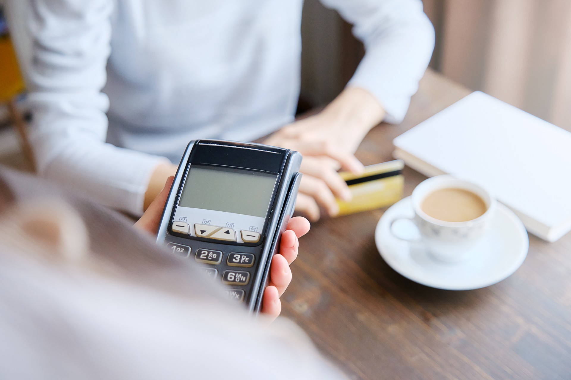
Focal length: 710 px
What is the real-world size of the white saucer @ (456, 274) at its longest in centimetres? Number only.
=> 13.8
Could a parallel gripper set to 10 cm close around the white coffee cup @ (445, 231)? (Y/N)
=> Y
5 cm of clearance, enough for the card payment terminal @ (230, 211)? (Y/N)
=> N
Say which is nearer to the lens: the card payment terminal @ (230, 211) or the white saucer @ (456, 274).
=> card payment terminal
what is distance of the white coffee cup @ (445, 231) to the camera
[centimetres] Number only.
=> 62.2
